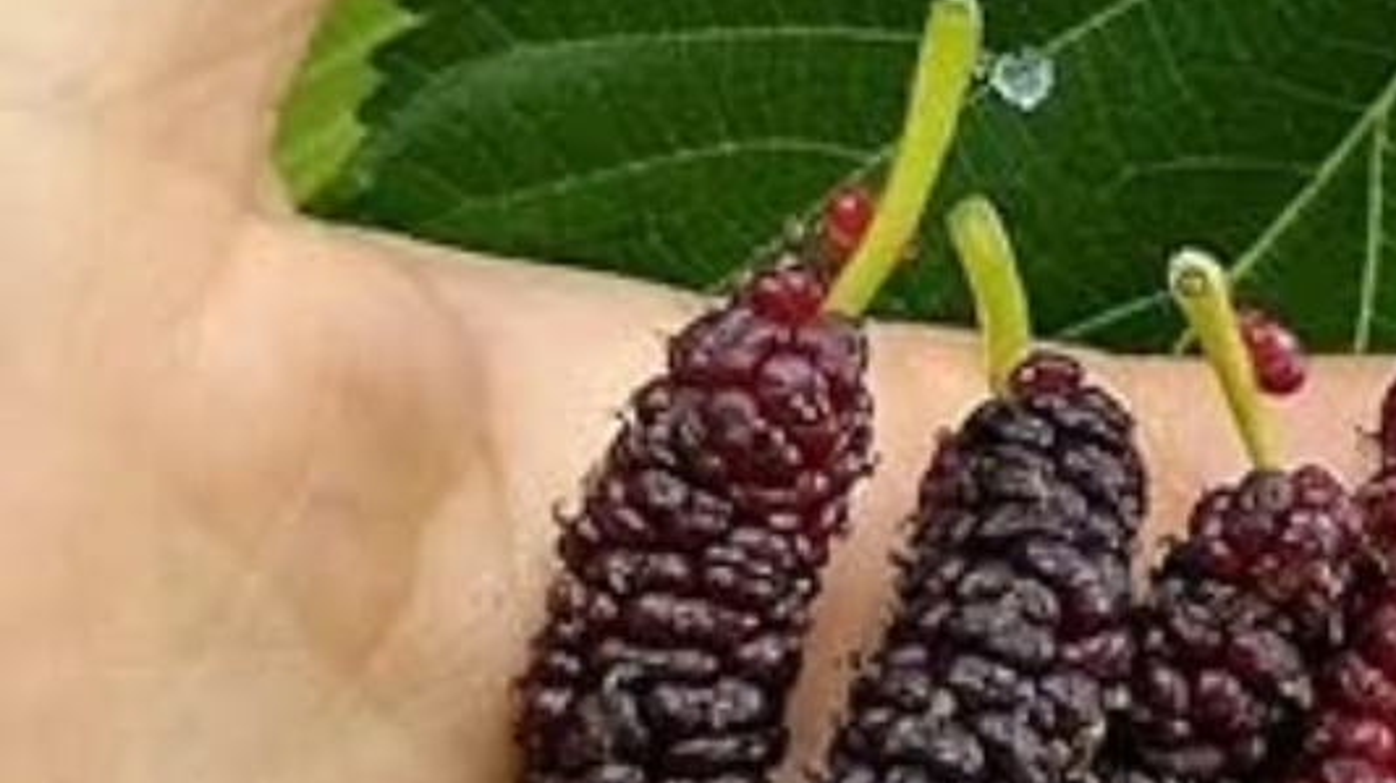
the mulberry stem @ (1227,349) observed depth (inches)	19.0
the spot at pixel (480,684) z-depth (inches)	19.0
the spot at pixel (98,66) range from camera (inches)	18.3
